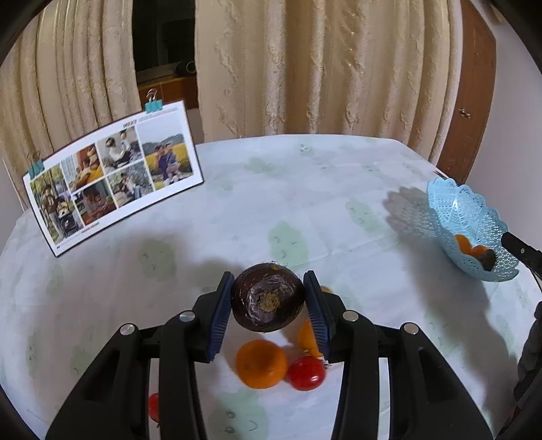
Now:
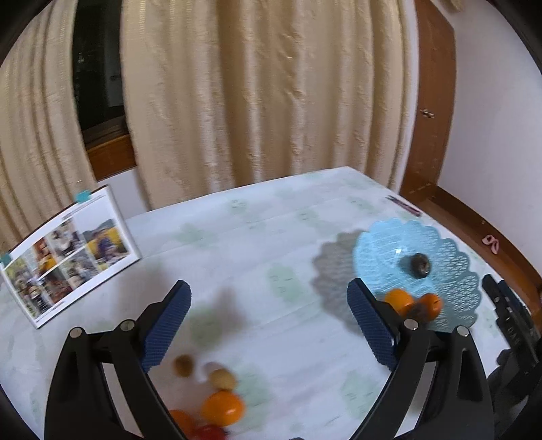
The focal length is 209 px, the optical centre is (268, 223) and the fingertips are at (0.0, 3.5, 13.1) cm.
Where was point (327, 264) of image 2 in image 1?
[396, 208]
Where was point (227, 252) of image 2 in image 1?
[303, 183]
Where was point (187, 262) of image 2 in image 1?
[262, 188]
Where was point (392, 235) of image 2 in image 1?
[448, 193]
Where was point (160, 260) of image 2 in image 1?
[230, 184]
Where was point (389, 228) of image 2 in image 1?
[446, 187]
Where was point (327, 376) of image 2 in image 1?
[413, 303]
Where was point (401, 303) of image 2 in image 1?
[467, 247]
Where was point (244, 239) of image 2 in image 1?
[317, 176]
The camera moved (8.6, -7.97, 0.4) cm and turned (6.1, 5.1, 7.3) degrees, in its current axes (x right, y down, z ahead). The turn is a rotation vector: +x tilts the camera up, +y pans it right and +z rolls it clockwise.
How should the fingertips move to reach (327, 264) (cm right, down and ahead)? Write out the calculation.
Same point in image 1: (396, 208)
Lens distortion: too large to triangulate
Depth by eye ≈ 30.4 cm
Right of the camera ≈ 9.0 cm
Down from the camera ≈ 6.2 cm
From the fingertips = (right, down, depth) − fingertips = (9.0, 6.2, 30.4) − (0.0, 3.5, 13.1) = (9.0, 2.7, 17.3) cm
Between the fingers? no
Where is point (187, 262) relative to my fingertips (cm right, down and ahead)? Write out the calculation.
Same point in image 1: (262, 188)
Lens distortion: too large to triangulate
Depth by eye ≈ 31.2 cm
Right of the camera ≈ -12.9 cm
Down from the camera ≈ 6.3 cm
From the fingertips = (right, down, depth) − fingertips = (-12.9, 6.3, 31.2) − (0.0, 3.5, 13.1) = (-12.9, 2.8, 18.1) cm
Between the fingers? no
